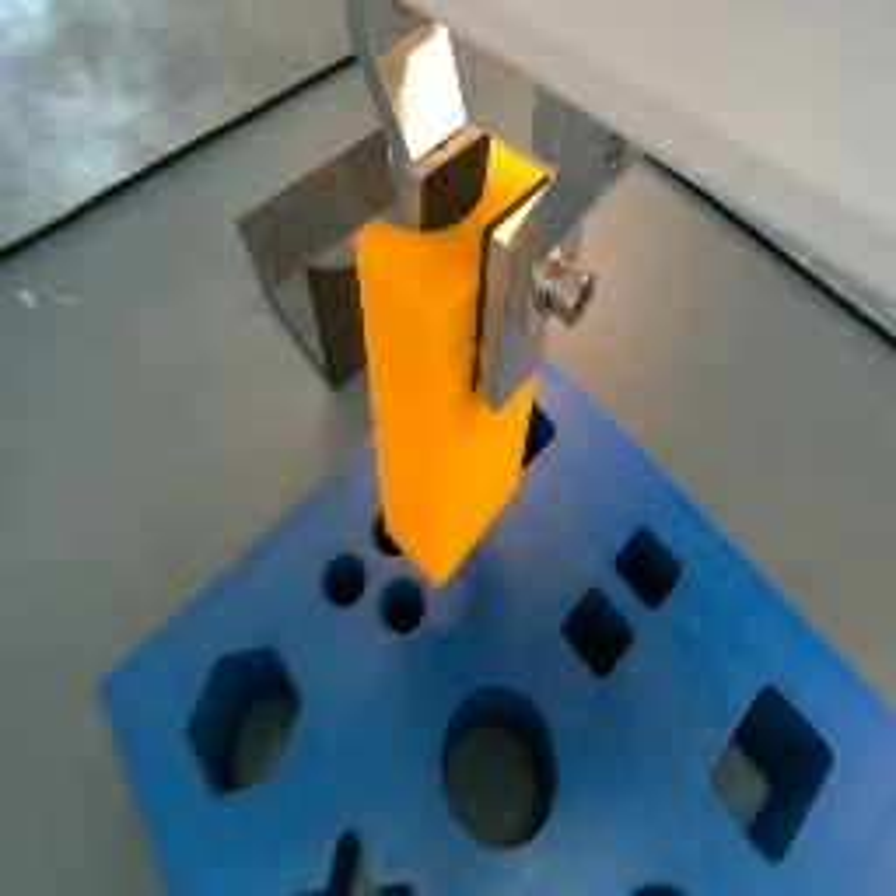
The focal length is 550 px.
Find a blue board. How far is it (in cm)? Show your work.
Pixel: (631, 659)
Endpoints: (159, 631), (810, 631)
Size in pixels = 810 - 159 = 651 px
True size ~ 26.2 cm
Distance from the camera = focal length * true size / size in pixels = 550 * 26.2 / 651 = 22.1 cm
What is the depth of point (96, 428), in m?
0.326
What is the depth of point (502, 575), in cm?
23.0
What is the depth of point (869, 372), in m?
0.335
